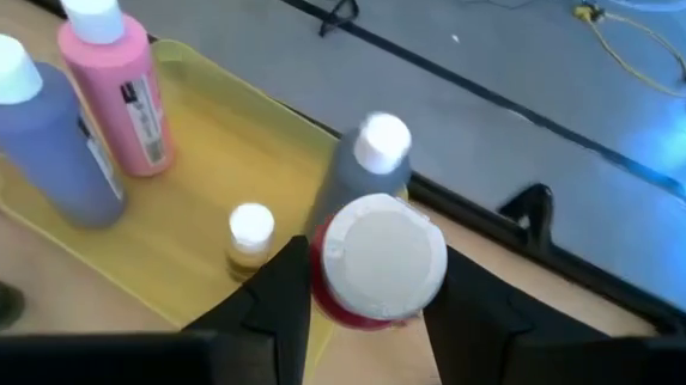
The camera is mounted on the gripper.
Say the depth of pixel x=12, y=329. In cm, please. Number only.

26.5

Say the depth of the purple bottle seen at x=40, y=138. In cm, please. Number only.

20.4

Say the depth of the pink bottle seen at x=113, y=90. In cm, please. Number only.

24.0

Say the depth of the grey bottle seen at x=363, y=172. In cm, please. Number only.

22.4

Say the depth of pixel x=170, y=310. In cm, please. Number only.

29.6

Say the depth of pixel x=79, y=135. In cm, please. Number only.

22.6

